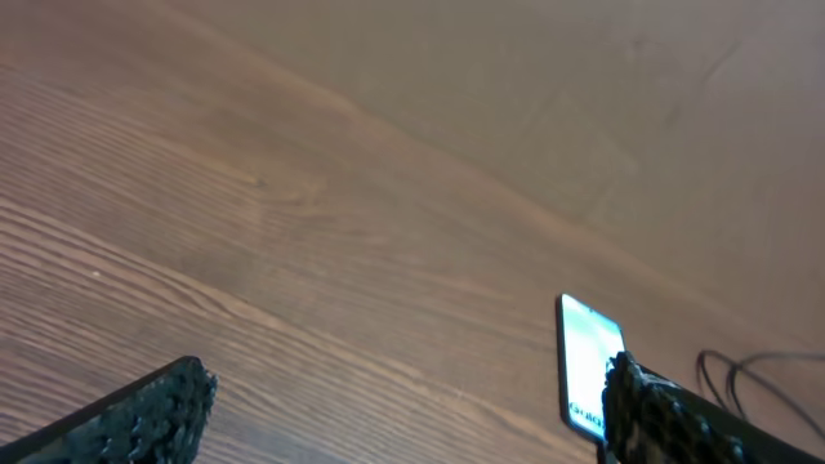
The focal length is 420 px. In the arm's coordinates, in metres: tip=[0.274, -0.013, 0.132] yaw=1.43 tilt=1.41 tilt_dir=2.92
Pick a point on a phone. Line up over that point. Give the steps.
Phone: pixel (588, 334)
Going straight down, the gripper lands: below the image
Gap right in the image ≈ 0.259 m
Gap up in the image ≈ 0.210 m
Image right, in the arm's axes = (cos(yaw), sin(yaw)) = (cos(1.43), sin(1.43)) = (0.140, 0.990)
Image up, in the arm's axes = (-sin(yaw), cos(yaw)) = (-0.990, 0.140)
Move = gap right · image right + gap up · image up = 0.259 · (0.140, 0.990) + 0.210 · (-0.990, 0.140) = (-0.172, 0.286) m
Target = tip + move = (0.274, -0.013) + (-0.172, 0.286) = (0.102, 0.273) m
Distance to move = √((-0.172)² + 0.286²) = 0.334 m
Already lined up (within 0.02 m)? 0.334 ≥ 0.02, so no
